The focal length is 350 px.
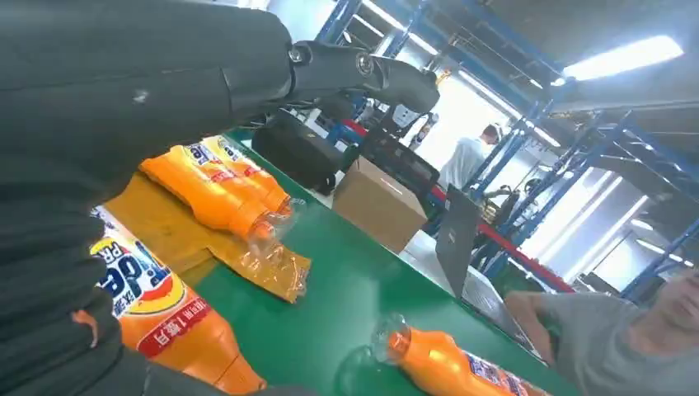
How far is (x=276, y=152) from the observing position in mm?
868

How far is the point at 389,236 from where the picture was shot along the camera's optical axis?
84.2 cm

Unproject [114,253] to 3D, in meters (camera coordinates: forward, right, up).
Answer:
(0.230, -0.158, -0.036)

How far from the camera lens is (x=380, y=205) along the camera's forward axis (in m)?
0.835

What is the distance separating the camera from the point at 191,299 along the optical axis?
0.247 m

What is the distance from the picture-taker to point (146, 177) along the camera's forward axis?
47.0 cm

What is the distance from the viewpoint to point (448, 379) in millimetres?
418

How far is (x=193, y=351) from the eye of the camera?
0.222 metres

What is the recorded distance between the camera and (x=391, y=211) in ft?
2.742

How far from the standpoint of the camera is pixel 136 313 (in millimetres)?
212
